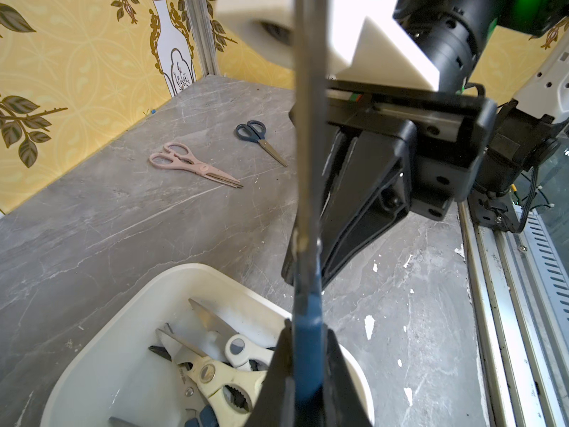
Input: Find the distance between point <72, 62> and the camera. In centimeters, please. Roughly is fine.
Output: Maybe 47 centimeters.
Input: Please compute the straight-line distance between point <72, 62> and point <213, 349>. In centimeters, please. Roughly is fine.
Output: It's about 55 centimeters.
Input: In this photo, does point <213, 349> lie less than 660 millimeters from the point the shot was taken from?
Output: yes
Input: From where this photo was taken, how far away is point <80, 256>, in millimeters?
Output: About 363 millimeters from the camera.
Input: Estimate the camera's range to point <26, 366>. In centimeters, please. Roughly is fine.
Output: Approximately 28 centimeters.
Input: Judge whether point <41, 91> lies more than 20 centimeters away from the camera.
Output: yes
